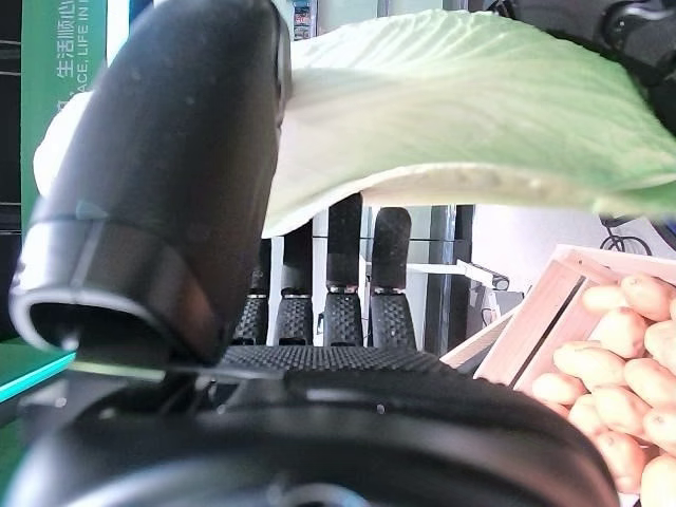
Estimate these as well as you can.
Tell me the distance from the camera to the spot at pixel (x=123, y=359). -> Around 0.051 meters.
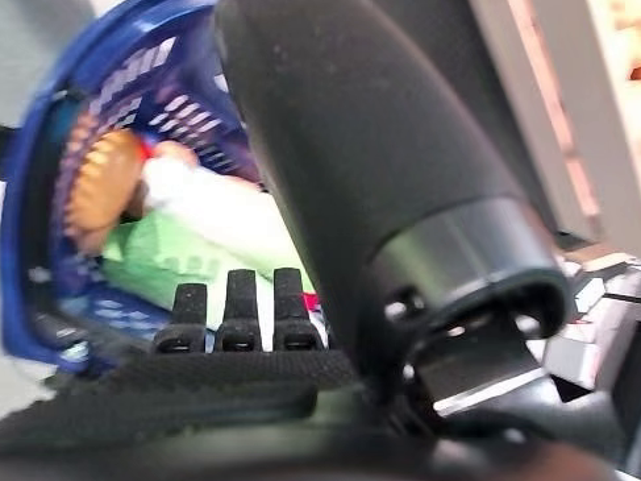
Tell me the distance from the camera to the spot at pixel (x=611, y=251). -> Around 0.466 meters.
